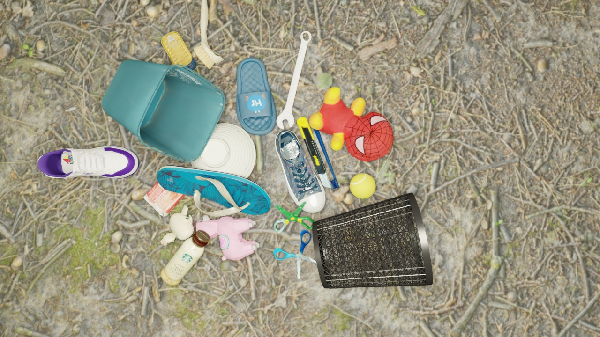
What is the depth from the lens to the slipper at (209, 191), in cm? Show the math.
Edges: (159, 170), (271, 203)
True size parallel to the image plane ≈ 29.3 cm
Size in pixels = √((271 - 159)² + (203 - 170)²) = 117 px
Focal length ≈ 430 px
Distance = focal length × true size / size in pixels = 430 × 29.3 / 117 = 107.7 cm
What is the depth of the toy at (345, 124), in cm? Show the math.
Edges: (321, 106), (389, 151)
True size parallel to the image plane ≈ 20.8 cm
Size in pixels = √((389 - 321)² + (151 - 106)²) = 82 px
Distance = focal length × true size / size in pixels = 430 × 20.8 / 82 = 109.1 cm
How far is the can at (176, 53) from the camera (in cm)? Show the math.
Edges: (171, 31), (193, 70)
True size parallel to the image plane ≈ 11.8 cm
Size in pixels = √((193 - 171)² + (70 - 31)²) = 45 px
Distance = focal length × true size / size in pixels = 430 × 11.8 / 45 = 112.8 cm
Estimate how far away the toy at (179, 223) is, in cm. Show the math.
Edges: (186, 205), (164, 245)
True size parallel to the image plane ≈ 11.9 cm
Size in pixels = √((186 - 164)² + (245 - 205)²) = 46 px
Distance = focal length × true size / size in pixels = 430 × 11.9 / 46 = 111.2 cm
